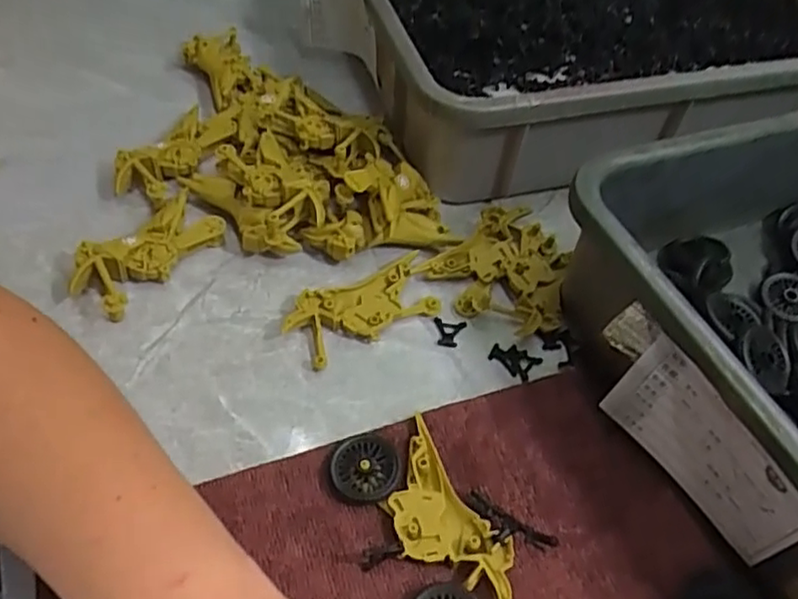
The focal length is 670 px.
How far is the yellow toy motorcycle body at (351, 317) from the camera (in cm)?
42.4
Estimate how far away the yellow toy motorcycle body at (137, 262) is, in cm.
43.2
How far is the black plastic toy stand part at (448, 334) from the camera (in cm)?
42.2
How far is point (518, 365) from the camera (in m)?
0.412
